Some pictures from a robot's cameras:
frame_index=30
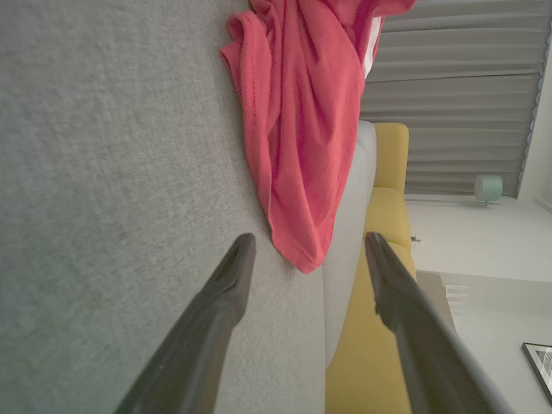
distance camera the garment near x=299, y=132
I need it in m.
0.179 m
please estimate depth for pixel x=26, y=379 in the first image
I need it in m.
0.083 m
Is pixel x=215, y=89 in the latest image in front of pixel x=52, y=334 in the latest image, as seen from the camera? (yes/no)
no
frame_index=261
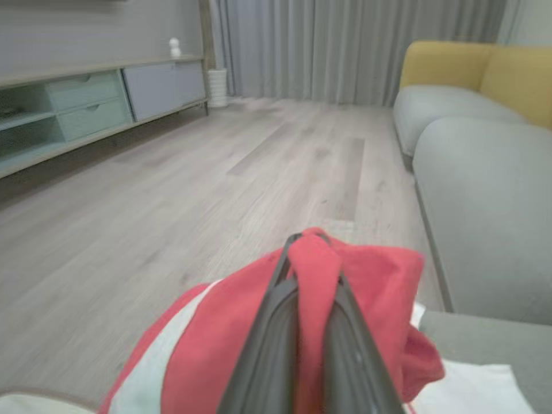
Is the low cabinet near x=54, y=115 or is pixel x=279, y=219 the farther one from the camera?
the low cabinet near x=54, y=115
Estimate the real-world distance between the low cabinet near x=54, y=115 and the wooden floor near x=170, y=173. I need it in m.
0.582 m
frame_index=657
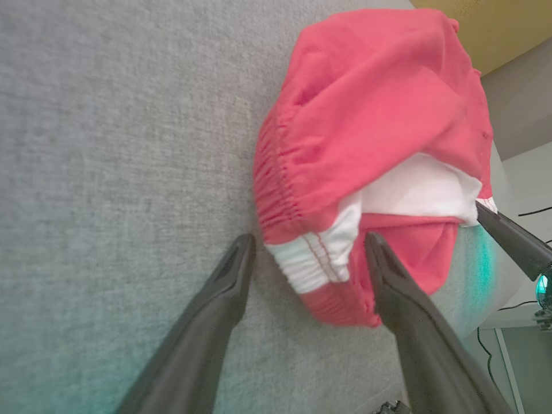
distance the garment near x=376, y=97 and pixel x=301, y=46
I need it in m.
0.035 m
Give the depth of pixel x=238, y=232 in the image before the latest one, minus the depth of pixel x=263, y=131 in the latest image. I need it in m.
1.014 m
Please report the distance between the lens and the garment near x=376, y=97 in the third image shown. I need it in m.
0.110 m
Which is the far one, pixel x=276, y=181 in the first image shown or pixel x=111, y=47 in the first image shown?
pixel x=276, y=181 in the first image shown
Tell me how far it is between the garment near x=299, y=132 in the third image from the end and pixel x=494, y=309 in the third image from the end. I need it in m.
2.293 m
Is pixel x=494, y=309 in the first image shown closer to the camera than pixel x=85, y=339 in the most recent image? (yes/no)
no
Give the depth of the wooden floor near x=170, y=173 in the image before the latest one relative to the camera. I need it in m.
1.623 m
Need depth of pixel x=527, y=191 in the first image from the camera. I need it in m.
2.918 m
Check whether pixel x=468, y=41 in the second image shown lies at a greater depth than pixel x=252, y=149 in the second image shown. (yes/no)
yes
